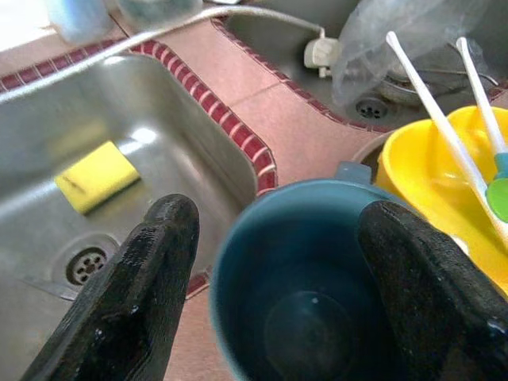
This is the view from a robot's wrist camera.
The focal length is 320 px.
> Which side of centre, right or left, is the only one the yellow bowl at pixel 418,170 is present in?
Right.
> For a person standing where the camera is and facing the same way, which hand, left or right, is farther from the yellow sponge?
Right.
